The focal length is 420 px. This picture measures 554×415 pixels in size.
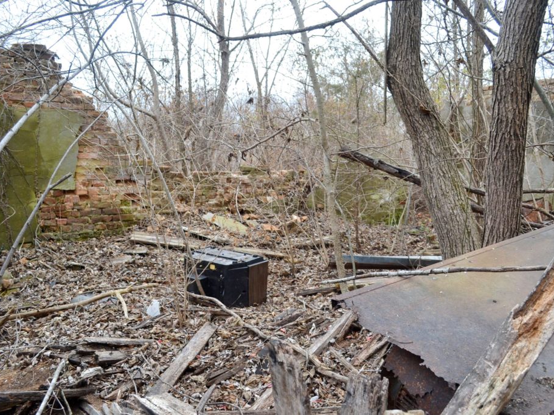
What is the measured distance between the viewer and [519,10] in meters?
3.60

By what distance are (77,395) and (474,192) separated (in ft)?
15.7

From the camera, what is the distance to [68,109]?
7133mm

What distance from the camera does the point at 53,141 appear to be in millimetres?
6975

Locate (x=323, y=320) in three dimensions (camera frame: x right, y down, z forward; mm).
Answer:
(437, 1054, 3863)

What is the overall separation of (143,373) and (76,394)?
51 centimetres

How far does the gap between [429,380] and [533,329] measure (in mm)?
445

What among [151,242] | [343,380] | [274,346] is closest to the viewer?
[274,346]

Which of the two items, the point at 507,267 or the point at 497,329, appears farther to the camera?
the point at 507,267

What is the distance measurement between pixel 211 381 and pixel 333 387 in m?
0.99

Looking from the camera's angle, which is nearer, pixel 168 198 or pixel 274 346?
pixel 274 346

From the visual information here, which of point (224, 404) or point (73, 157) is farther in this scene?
point (73, 157)

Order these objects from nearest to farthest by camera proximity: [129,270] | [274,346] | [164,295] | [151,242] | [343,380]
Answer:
[274,346], [343,380], [164,295], [129,270], [151,242]

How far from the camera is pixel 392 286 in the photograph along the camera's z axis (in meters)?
2.18

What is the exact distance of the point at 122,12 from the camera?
3.33 m

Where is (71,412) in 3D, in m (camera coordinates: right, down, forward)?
(-1.46, 1.46, 2.97)

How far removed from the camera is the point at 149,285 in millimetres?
5077

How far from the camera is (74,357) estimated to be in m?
3.49

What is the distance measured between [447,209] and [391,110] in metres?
7.15

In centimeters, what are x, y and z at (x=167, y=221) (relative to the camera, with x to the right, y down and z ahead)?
(-201, 26, 767)

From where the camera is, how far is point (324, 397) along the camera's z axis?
2804 mm

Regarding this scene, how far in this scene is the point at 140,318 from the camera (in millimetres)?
4266

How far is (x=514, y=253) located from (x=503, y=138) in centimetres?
171
